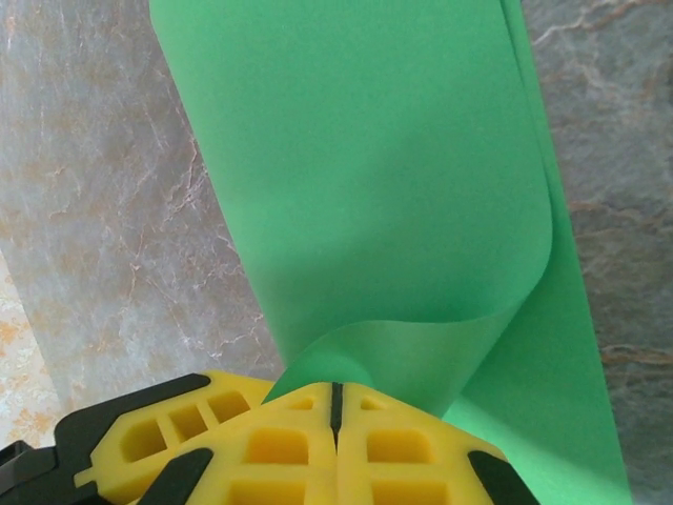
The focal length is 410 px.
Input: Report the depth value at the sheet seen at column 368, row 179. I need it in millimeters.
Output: 96 mm
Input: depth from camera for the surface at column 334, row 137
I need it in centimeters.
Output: 10 cm
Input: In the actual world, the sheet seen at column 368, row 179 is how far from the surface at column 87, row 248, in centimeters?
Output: 24 cm
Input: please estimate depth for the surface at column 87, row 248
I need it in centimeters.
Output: 26 cm
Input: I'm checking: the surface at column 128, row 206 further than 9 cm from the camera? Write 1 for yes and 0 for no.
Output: 1
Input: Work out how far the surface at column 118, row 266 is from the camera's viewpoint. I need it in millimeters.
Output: 231 mm
